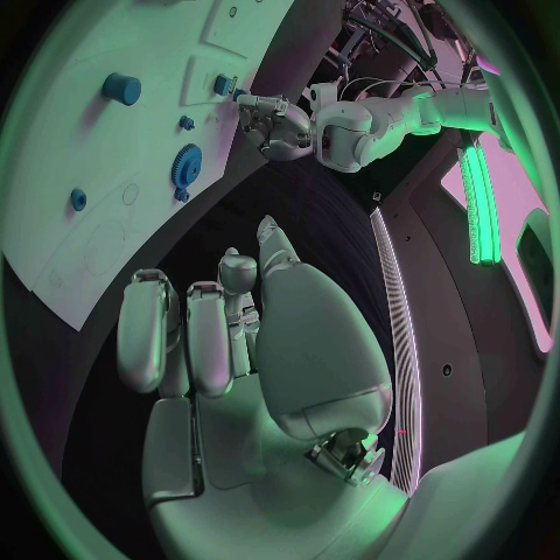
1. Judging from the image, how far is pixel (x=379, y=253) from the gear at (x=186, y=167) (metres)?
About 2.51 m.
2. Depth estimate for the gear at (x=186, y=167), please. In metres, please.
About 0.19 m.
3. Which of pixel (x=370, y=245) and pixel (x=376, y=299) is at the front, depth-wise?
Pixel (x=376, y=299).
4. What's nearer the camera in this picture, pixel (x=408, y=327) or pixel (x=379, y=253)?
Pixel (x=408, y=327).
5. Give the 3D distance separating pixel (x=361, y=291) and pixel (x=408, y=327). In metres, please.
About 0.61 m.
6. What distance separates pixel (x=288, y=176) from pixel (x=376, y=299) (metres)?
About 1.26 m.
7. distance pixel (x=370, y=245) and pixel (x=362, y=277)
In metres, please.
About 0.89 m.
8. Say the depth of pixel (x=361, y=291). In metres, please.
About 1.19 m.
